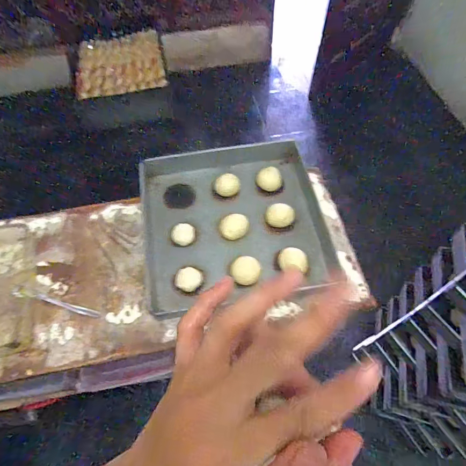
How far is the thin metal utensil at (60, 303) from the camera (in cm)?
75.5
